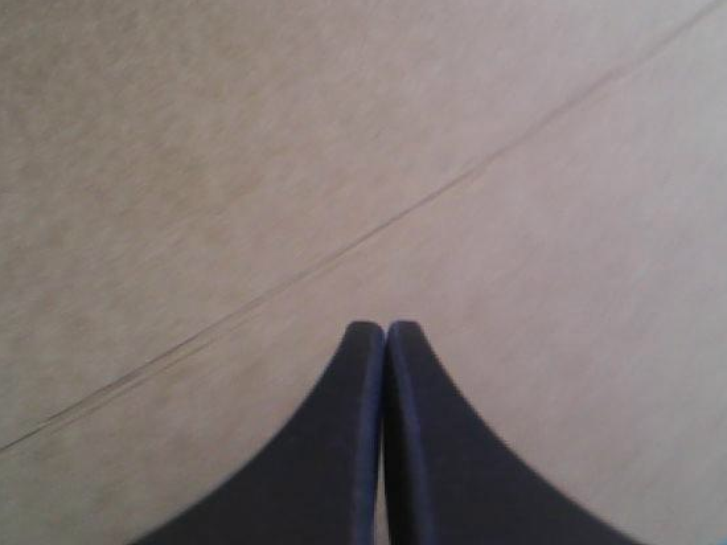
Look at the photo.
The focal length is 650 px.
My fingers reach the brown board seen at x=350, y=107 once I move 0.01 meters to the left, 0.01 meters up and 0.19 meters forward.
